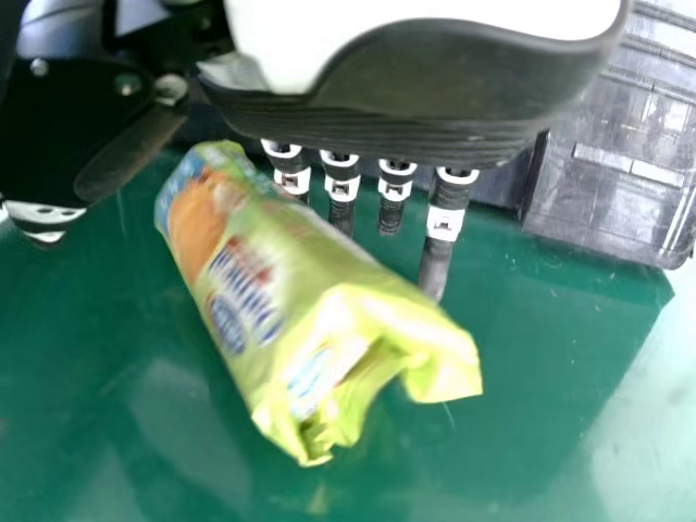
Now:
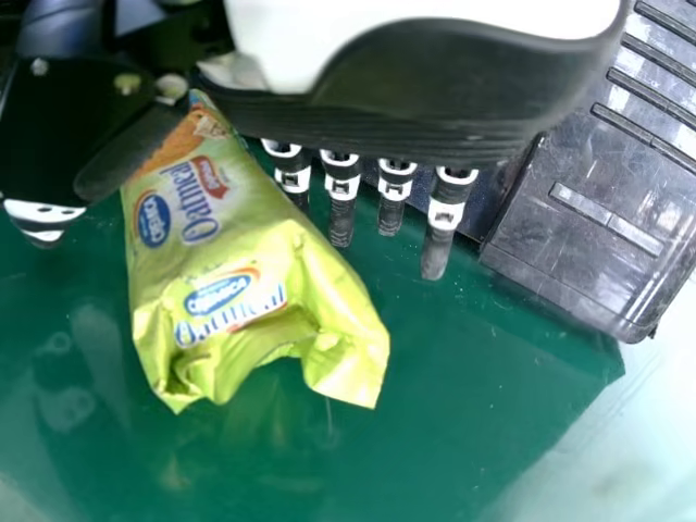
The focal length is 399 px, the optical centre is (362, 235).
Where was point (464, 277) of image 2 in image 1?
[513, 247]
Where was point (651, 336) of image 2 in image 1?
[691, 256]
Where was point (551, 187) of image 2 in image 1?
[573, 149]
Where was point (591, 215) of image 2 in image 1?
[614, 166]
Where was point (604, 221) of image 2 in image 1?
[626, 168]
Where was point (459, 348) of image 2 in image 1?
[528, 315]
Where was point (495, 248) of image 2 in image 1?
[534, 215]
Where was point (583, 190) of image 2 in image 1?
[602, 145]
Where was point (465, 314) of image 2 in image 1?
[524, 282]
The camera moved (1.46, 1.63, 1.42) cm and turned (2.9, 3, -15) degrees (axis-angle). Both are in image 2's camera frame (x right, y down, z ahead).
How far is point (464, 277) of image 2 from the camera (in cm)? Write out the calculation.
Same point in image 1: (513, 247)
Lens distortion: small
Without the rotation = (513, 247) rotated by (-2.9, -3, 15) degrees = (480, 302)
Parallax in y = 302 − 277 = 25 px
Pixels from centre = 302 − 235 = 67 px
Depth = (focal length × move down − pixels from centre × move ahead) / parallax = (399 × 1.63 − 67 × 1.42) / 25 = (650.37 − 95.14) / 25 = 555.23 / 25 = 22.2 cm
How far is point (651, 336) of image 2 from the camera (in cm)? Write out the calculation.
Same point in image 1: (691, 256)
Lens distortion: too large to triangulate
Depth by eye ≈ 19.6 cm
